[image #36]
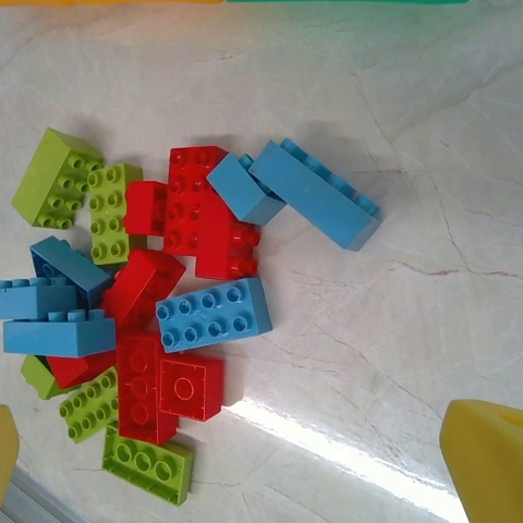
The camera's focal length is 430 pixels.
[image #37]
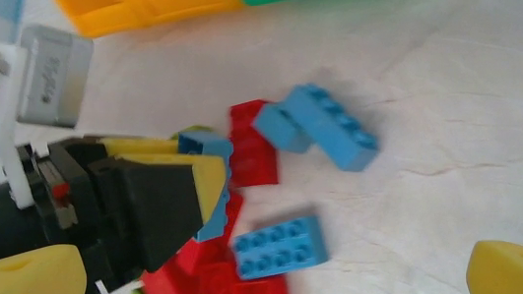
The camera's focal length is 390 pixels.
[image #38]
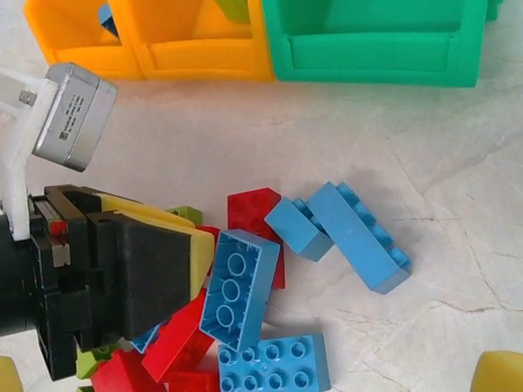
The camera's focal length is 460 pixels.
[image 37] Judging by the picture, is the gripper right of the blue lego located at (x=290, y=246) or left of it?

left

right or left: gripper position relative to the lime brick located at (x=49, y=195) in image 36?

right

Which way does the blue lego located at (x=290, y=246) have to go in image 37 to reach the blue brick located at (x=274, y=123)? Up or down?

up

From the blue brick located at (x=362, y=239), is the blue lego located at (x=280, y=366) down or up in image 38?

down

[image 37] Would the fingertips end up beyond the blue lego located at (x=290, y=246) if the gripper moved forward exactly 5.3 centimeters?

nope

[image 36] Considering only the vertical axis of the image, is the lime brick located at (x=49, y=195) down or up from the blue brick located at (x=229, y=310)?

up

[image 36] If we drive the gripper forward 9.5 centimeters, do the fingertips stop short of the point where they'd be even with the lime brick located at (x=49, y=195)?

yep

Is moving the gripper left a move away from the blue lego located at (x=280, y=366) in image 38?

yep

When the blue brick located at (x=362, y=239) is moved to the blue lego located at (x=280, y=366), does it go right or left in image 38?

left

